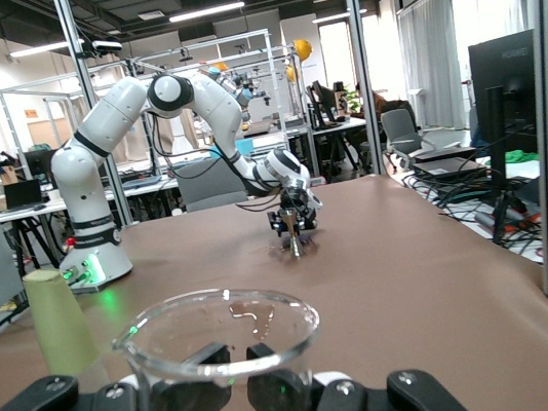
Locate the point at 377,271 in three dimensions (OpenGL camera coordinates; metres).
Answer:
(0.227, -0.146, -0.877)

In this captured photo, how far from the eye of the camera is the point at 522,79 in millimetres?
1037

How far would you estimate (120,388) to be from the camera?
0.113 meters

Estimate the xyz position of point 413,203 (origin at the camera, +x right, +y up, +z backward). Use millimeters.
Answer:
(447, 5, -1281)

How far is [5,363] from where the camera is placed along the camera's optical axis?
80.4 cm

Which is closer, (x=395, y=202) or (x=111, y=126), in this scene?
(x=111, y=126)

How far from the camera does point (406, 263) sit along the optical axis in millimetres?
888

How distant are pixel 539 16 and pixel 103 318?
0.996 meters

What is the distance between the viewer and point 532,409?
0.465 meters

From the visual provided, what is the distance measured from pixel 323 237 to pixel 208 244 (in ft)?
1.288

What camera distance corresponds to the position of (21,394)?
3.74 inches

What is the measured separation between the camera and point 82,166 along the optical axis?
101.1 cm

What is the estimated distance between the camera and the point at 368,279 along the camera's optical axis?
853mm

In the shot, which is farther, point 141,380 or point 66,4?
point 66,4

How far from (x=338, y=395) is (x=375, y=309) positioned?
0.663 m

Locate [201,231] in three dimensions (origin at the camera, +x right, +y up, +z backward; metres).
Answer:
(-0.267, -0.097, -1.465)

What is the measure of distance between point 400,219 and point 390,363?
0.640 metres

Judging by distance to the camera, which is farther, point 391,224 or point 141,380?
point 391,224

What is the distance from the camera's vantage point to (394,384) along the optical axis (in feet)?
0.332

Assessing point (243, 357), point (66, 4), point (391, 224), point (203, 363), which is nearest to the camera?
point (203, 363)

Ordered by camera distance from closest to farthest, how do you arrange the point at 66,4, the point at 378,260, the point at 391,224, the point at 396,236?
1. the point at 378,260
2. the point at 396,236
3. the point at 391,224
4. the point at 66,4

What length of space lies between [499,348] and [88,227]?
38.92 inches

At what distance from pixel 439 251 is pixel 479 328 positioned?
1.028 feet
